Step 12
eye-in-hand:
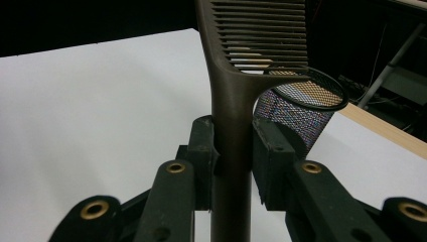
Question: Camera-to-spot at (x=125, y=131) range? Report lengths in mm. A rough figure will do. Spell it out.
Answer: two hundred seventy-four millimetres

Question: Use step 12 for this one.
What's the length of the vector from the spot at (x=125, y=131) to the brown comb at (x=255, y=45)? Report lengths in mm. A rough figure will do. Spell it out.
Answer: two hundred thirty millimetres

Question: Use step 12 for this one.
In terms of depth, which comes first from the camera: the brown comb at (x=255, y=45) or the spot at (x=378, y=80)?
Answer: the brown comb at (x=255, y=45)

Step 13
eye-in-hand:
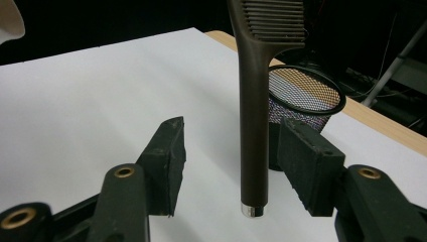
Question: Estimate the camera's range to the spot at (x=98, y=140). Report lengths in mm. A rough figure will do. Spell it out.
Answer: two hundred seventy-one millimetres

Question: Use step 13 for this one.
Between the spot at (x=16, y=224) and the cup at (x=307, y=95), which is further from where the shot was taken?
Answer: the cup at (x=307, y=95)

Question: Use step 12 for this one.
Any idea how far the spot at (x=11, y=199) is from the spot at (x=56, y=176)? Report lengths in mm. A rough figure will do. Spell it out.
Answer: thirty-six millimetres

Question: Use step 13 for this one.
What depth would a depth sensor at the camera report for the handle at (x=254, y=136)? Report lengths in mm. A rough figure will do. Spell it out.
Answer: one hundred thirty-five millimetres

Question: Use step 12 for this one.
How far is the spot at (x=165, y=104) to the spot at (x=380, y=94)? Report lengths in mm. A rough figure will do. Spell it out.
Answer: one thousand eight hundred twenty-seven millimetres

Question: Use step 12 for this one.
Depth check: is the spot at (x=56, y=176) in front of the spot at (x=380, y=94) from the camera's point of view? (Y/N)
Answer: Y

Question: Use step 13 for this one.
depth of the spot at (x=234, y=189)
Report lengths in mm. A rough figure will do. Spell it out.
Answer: two hundred forty-two millimetres

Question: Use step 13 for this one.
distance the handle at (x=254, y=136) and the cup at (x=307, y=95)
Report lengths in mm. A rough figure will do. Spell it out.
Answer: one hundred sixty-one millimetres

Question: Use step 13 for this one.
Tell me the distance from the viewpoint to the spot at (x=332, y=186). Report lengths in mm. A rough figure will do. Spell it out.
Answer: seventy-two millimetres

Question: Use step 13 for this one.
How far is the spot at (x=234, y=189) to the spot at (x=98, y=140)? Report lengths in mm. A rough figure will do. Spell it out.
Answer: one hundred seventy-five millimetres

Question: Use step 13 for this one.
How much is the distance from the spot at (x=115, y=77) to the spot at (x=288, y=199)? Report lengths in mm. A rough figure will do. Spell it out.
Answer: three hundred twenty-six millimetres

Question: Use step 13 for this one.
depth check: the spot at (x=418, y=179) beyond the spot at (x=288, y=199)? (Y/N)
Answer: Y

